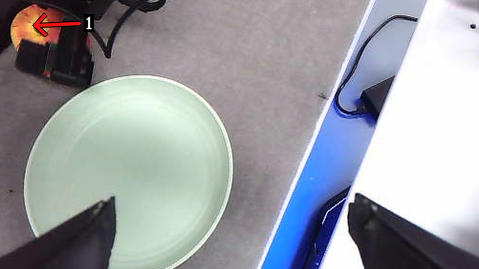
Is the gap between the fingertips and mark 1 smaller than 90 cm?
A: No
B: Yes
B: Yes
